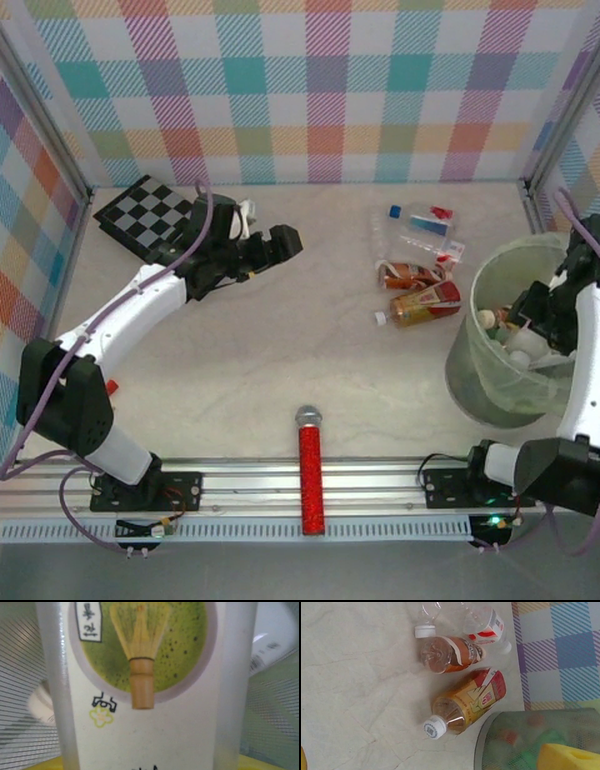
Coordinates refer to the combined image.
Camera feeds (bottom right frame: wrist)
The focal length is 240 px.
Does the end effector need a leftward or rightward shift to align with the orange-labelled bottle near [467, 700]?
A: left B: right
Answer:
B
What's the along-axis gap between the gripper tips and the orange-labelled bottle near [467, 700]?
A: 23.8 cm B: 43.1 cm
Answer:
A
